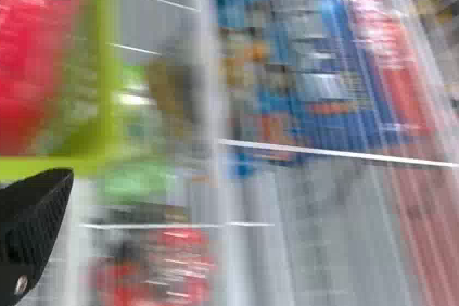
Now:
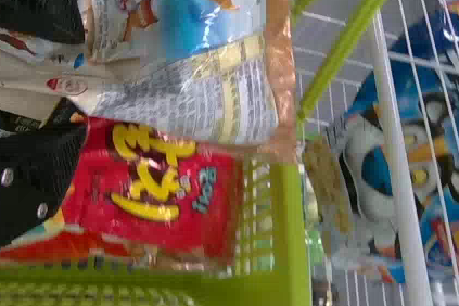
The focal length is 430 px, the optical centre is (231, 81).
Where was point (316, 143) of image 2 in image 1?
[156, 62]
